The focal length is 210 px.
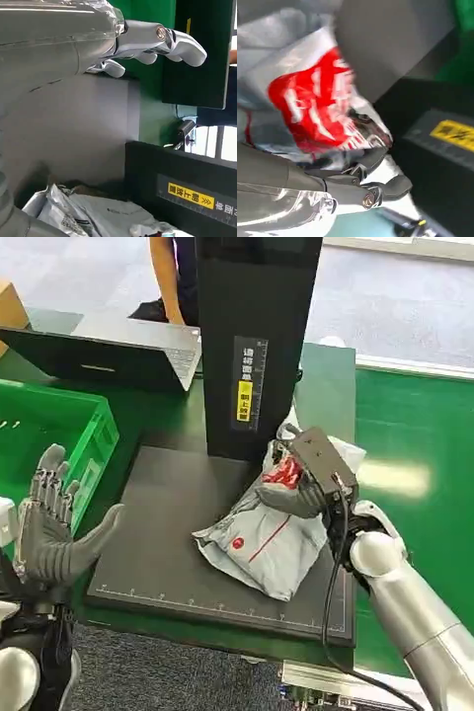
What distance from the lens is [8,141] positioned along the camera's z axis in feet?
0.961

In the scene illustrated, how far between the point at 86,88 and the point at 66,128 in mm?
72

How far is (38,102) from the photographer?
1.031 ft

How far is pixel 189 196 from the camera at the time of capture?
337 mm

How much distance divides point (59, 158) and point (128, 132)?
5.94 inches

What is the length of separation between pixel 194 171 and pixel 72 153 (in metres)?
0.200

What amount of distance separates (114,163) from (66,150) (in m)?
0.110

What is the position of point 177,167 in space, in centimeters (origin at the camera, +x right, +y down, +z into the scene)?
(10.1, 8.6, 35.5)

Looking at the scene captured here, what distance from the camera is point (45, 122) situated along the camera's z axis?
1.063 feet

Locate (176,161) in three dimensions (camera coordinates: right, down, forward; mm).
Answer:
(100, 75, 356)

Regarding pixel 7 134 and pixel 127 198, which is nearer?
pixel 7 134

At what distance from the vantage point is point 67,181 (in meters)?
0.356

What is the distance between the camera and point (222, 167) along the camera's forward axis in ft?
0.982

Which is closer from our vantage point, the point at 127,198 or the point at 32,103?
the point at 32,103

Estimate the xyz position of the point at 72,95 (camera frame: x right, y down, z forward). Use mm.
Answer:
(-70, -36, 349)

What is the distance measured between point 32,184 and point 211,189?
26.3 centimetres

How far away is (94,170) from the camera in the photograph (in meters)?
0.390

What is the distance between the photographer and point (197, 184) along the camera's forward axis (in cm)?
32.8

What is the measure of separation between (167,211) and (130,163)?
4.52 inches

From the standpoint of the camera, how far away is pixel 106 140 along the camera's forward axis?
1.323 ft
